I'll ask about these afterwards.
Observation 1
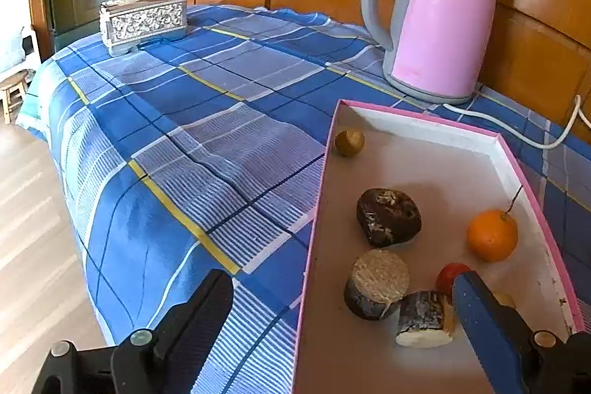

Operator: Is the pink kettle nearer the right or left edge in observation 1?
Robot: right
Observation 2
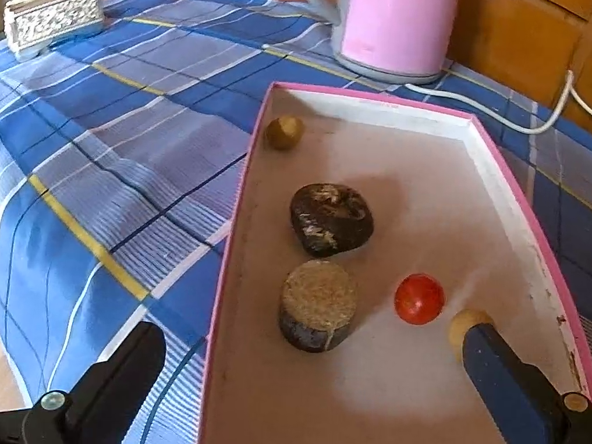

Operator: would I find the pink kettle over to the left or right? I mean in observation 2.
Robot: right
